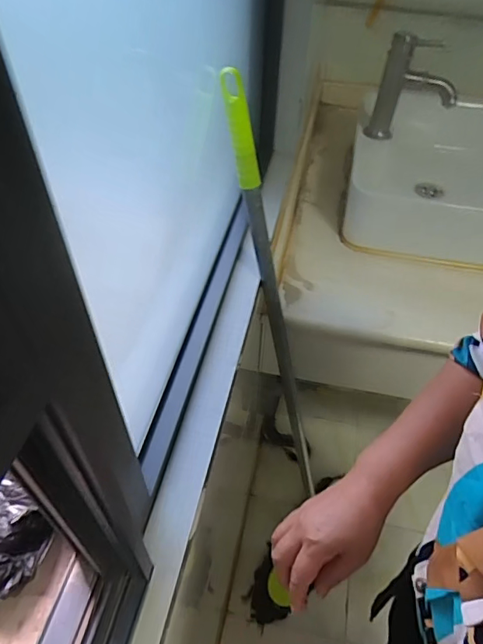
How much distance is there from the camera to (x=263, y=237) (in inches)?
26.12

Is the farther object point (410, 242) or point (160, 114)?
point (410, 242)

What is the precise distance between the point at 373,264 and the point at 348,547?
58.7 centimetres

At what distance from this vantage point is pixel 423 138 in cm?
110.0

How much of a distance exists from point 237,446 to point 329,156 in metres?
0.907

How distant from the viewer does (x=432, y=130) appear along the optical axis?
1101 millimetres

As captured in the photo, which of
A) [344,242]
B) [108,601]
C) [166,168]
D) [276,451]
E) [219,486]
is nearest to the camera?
[108,601]

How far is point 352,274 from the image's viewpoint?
0.890 m

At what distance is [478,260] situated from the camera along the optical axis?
904mm

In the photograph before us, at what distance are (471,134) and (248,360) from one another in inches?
32.70

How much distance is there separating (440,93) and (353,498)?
82.5 cm

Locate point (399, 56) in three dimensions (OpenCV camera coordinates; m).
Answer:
(0.305, -0.511, 0.895)

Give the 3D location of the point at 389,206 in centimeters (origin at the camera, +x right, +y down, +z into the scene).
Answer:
(26.5, -20.6, 82.9)

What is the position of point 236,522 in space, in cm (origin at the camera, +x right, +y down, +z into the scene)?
(-1.4, 57.0, 132.1)

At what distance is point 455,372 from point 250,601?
1.032 meters

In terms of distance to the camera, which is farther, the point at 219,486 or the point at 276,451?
the point at 276,451

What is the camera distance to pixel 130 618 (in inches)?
15.60

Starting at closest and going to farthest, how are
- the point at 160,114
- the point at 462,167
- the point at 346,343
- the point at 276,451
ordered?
1. the point at 160,114
2. the point at 346,343
3. the point at 462,167
4. the point at 276,451

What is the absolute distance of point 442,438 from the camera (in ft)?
1.490

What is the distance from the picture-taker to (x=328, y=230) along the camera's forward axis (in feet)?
3.417

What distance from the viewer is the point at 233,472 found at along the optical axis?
1.422 m

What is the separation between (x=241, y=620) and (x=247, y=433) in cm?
49.4
